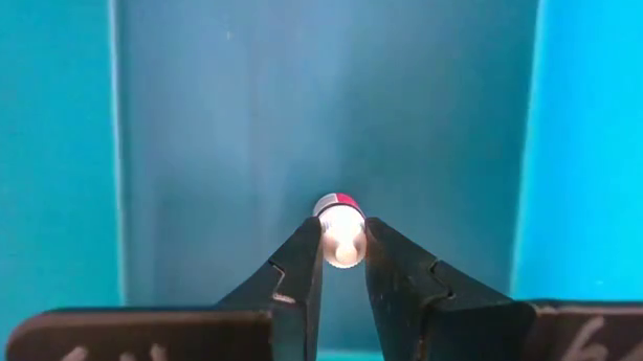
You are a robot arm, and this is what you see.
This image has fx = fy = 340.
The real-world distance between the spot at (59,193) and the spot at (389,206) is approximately 0.14 m.
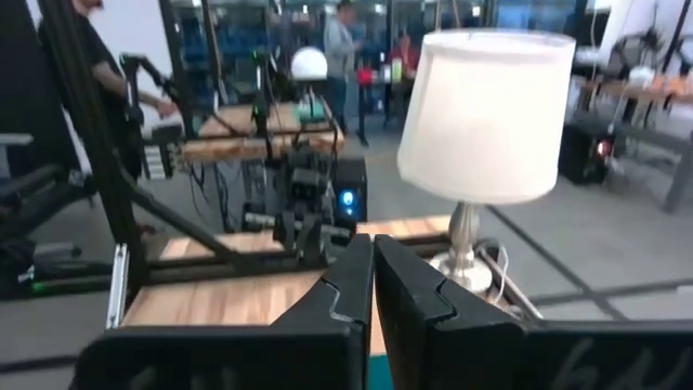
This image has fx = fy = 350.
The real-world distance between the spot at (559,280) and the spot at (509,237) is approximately 0.47 m.
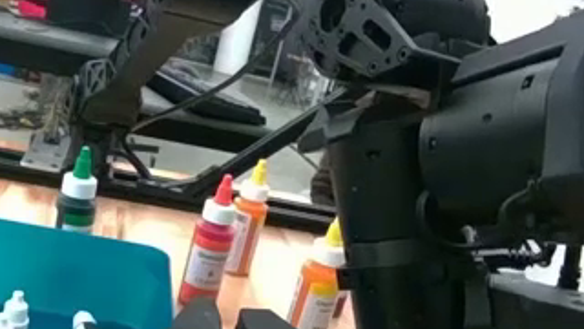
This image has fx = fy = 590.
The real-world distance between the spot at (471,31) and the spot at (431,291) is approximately 0.11 m.
